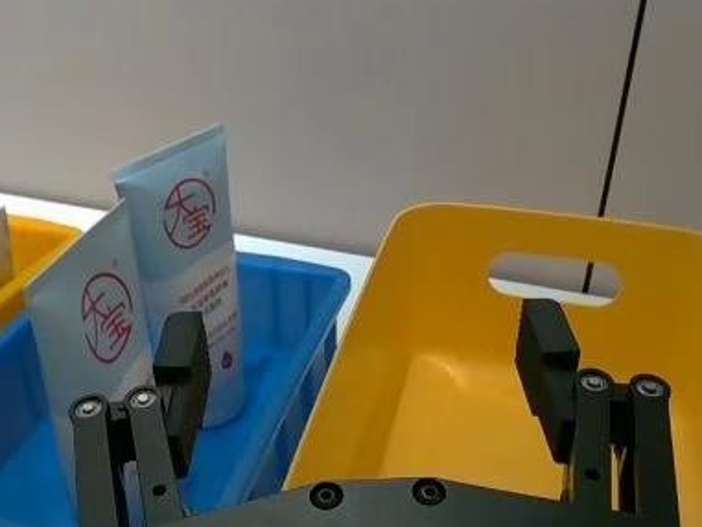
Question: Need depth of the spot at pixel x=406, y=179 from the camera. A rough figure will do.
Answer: Roughly 56 cm from the viewpoint.

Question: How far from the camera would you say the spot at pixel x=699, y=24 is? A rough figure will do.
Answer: The depth is 44 cm.

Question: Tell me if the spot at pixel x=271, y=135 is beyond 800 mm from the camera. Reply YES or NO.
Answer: NO

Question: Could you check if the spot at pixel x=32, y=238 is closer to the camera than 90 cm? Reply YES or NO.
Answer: YES

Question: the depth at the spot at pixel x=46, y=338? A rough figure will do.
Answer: Its depth is about 27 cm.

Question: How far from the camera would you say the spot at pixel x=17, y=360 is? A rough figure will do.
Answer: Depth: 41 cm.

